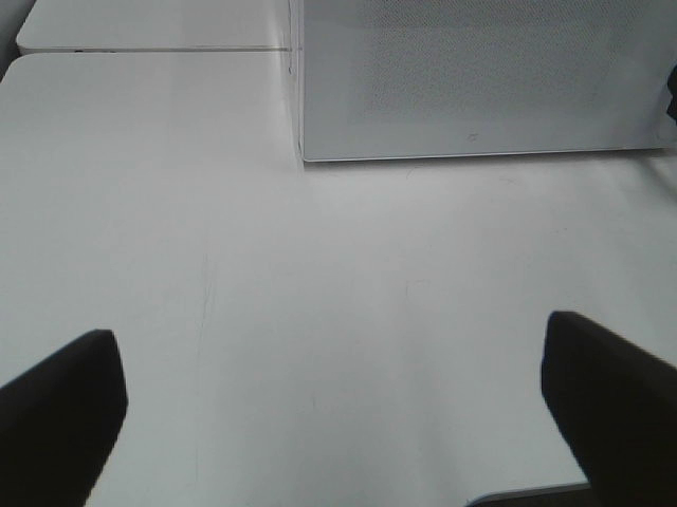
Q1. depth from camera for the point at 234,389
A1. 38 cm

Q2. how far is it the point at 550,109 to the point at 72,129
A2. 50 cm

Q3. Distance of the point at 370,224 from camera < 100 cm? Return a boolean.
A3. true

